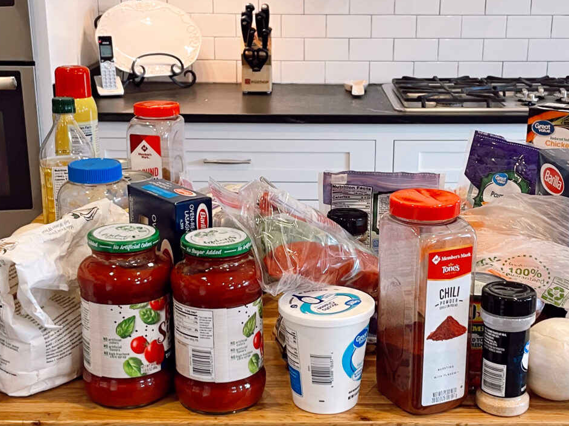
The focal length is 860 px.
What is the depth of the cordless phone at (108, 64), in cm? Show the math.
Edge pixels: (105, 35), (111, 96)
Real size across the view ≈ 20.3 cm
Apparent size = sqrt((111 - 105)^2 + (96 - 35)^2) = 61 px
Distance from the camera = focal length * real size / apparent size = 860 * 20.3 / 61 = 286.2 cm
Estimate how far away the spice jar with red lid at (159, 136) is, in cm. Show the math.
Edge pixels: (156, 100), (157, 177)
Real size across the view ≈ 11.5 cm
Apparent size = sqrt((157 - 156)^2 + (177 - 100)^2) = 77 px
Distance from the camera = focal length * real size / apparent size = 860 * 11.5 / 77 = 128.4 cm
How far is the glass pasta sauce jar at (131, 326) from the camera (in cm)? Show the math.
Edge pixels: (124, 223), (126, 407)
Real size across the view ≈ 19.0 cm
Apparent size = sqrt((126 - 124)^2 + (407 - 223)^2) = 184 px
Distance from the camera = focal length * real size / apparent size = 860 * 19.0 / 184 = 88.8 cm
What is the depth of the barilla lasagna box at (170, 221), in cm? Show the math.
Edge pixels: (128, 185), (212, 226)
Real size across the view ≈ 10.5 cm
Apparent size = sqrt((212 - 128)^2 + (226 - 185)^2) = 93 px
Distance from the camera = focal length * real size / apparent size = 860 * 10.5 / 93 = 97.1 cm
